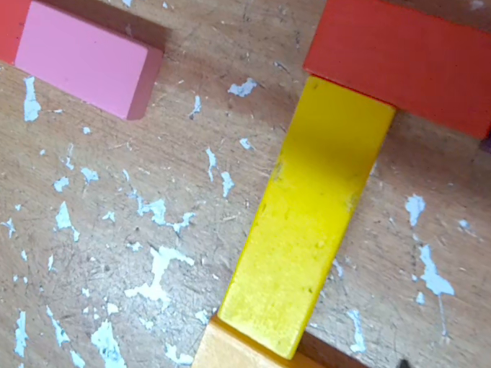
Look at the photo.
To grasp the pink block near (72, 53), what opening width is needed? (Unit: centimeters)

2.9 centimeters

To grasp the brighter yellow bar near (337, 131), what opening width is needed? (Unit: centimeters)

2.9 centimeters

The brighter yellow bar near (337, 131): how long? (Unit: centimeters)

8.9 centimeters

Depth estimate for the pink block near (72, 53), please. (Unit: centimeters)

20.2 centimeters

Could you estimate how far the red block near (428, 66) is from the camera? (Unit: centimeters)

15.3 centimeters

